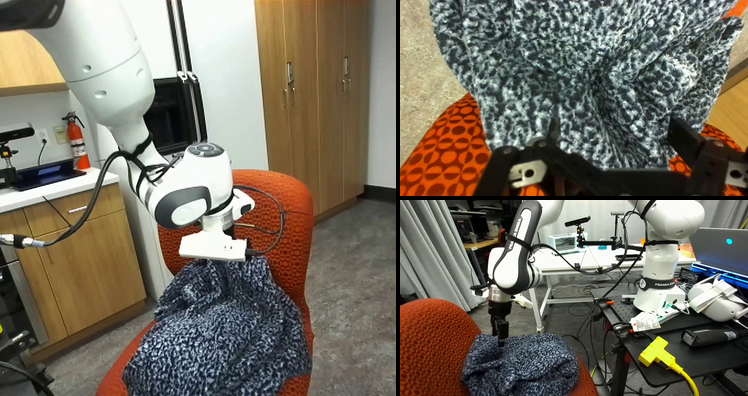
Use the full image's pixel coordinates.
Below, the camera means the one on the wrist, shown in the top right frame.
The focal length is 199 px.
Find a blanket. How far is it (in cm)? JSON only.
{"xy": [569, 54], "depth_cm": 25.1}
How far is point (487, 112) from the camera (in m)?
0.19
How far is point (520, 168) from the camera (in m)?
0.11
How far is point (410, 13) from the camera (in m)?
0.78
